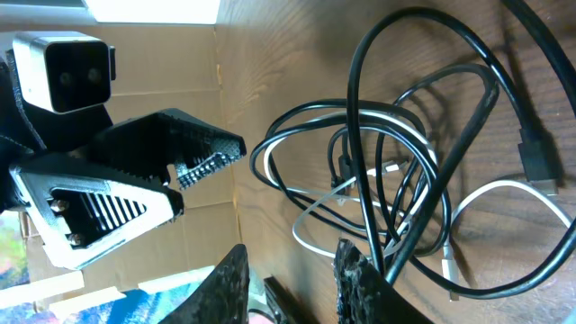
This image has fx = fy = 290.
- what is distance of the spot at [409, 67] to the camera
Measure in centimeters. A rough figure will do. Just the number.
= 20
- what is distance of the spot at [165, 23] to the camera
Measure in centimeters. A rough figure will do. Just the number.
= 95
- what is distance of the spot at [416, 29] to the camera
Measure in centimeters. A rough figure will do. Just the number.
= 19
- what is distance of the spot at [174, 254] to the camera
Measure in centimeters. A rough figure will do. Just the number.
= 96
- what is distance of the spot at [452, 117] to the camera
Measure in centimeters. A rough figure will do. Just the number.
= 17
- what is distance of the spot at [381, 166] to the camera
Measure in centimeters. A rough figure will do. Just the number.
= 23
